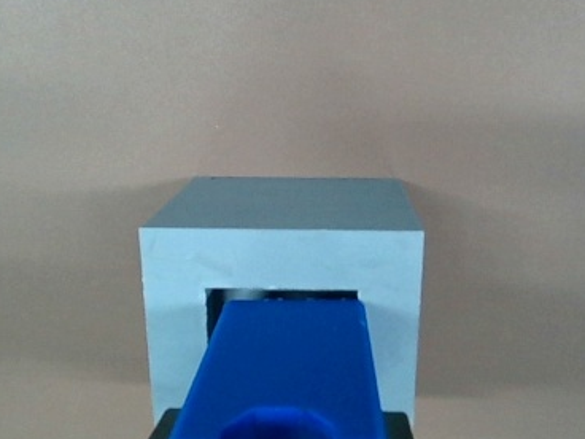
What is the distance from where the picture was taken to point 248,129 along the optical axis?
26.3cm

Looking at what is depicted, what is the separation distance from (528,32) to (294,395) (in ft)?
0.60

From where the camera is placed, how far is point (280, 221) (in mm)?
201

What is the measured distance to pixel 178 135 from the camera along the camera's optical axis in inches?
10.43

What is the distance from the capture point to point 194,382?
0.15m

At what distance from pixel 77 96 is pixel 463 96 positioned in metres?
0.16

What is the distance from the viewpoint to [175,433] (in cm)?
12.9

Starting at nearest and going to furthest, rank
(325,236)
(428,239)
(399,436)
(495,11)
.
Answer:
(399,436) → (325,236) → (495,11) → (428,239)

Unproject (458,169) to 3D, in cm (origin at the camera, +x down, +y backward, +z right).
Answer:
(-2.2, -26.2, 7.2)

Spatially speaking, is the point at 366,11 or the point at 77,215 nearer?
the point at 366,11

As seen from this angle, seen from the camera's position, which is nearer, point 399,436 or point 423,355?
point 399,436

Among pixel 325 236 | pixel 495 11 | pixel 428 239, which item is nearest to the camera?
pixel 325 236

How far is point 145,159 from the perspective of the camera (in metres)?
0.27

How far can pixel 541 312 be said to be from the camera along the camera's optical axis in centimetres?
27.8

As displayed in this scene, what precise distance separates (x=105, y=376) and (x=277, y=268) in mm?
147

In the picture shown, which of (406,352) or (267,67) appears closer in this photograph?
(406,352)

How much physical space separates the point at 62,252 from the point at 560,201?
0.22 metres

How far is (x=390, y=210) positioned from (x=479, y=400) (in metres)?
0.13

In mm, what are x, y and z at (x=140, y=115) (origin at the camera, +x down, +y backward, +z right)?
(-44, -264, -64)

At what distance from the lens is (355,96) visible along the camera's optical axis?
0.26m

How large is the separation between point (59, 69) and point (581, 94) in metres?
0.22

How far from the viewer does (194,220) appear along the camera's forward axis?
8.01 inches

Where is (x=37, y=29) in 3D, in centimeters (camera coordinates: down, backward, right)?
(-7.8, -25.6, -10.4)
